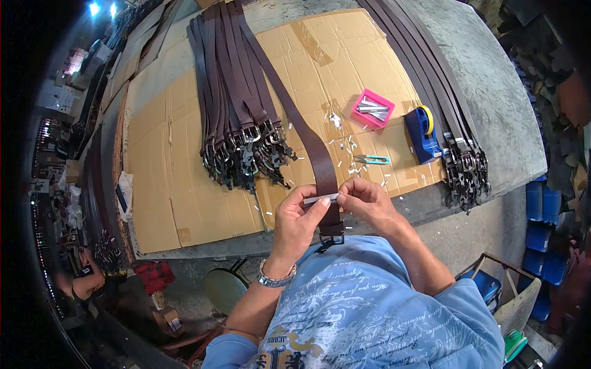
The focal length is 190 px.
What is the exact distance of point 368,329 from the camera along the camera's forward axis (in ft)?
0.596

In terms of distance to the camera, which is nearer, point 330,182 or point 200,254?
point 330,182

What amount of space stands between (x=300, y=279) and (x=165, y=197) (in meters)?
0.643

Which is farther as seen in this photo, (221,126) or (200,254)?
(200,254)

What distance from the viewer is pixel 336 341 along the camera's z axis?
17.9 centimetres

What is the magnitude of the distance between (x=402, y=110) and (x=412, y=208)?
300 mm

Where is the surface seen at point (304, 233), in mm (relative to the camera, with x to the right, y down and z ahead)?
(-11, 63, 271)

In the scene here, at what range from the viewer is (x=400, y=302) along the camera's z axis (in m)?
0.223

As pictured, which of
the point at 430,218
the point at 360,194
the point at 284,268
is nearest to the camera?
the point at 284,268

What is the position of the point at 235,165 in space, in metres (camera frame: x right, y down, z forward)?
(-0.216, -0.070, 0.503)

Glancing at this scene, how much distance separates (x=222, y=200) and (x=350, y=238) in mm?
419

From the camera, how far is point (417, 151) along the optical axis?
493 millimetres

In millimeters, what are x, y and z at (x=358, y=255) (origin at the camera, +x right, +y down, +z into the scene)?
(94, 131, 360)

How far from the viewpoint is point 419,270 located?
28.7cm

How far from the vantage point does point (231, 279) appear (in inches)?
30.06

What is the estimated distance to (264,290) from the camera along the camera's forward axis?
0.926 ft

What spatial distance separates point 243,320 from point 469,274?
1726mm

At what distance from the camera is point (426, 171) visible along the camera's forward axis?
0.493 m

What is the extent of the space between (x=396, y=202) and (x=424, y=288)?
0.276 metres

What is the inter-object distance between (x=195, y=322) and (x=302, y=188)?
198.5 cm

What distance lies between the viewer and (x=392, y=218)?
0.890 ft

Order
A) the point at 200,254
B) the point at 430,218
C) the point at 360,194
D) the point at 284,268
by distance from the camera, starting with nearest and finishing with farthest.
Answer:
the point at 284,268
the point at 360,194
the point at 430,218
the point at 200,254
